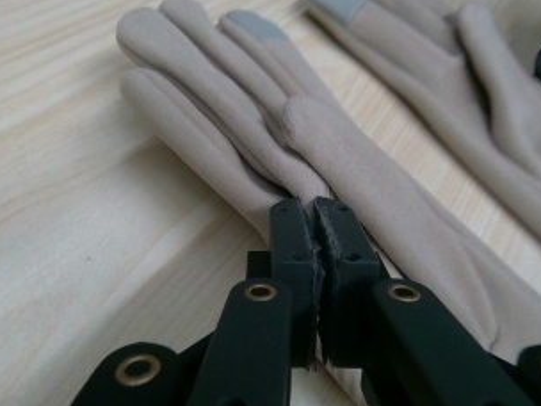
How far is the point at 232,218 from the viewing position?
130 millimetres

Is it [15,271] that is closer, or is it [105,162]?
[15,271]

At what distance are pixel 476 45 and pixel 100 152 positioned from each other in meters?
0.184

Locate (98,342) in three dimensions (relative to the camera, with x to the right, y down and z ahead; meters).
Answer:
(-0.048, 0.039, 0.107)

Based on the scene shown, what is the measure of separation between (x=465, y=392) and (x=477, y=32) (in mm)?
202

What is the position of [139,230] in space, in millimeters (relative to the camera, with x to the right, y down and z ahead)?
(-42, 9, 124)

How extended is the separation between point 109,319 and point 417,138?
149 mm

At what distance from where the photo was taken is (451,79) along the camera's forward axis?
0.193 metres

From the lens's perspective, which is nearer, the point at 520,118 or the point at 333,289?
the point at 333,289

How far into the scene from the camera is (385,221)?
12.3cm

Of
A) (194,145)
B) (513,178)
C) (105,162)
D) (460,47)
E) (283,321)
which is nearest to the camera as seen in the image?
(283,321)

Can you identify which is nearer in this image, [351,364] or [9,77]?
[351,364]

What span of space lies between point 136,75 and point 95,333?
0.073 meters

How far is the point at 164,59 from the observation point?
117mm

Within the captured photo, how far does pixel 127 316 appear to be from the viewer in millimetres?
112

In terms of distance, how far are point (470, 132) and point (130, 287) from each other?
16.3 centimetres

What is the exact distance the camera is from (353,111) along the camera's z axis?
17.6 cm

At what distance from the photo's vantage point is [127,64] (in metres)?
0.151

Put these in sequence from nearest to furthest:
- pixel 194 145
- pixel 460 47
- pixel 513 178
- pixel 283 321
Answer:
pixel 283 321 → pixel 194 145 → pixel 513 178 → pixel 460 47

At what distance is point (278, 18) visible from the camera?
0.191 metres

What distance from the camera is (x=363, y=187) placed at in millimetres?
122

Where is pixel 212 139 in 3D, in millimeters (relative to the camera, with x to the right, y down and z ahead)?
(-16, -18, 111)

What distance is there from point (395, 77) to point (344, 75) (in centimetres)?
2.6
